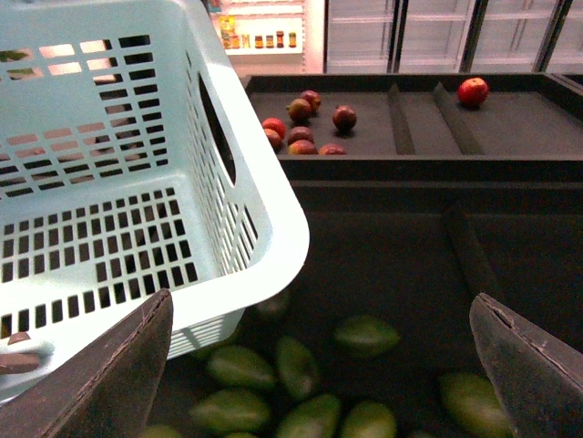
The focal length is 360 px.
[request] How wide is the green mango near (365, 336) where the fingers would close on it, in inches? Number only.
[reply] 2.5
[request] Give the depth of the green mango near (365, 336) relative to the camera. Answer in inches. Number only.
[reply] 19.5
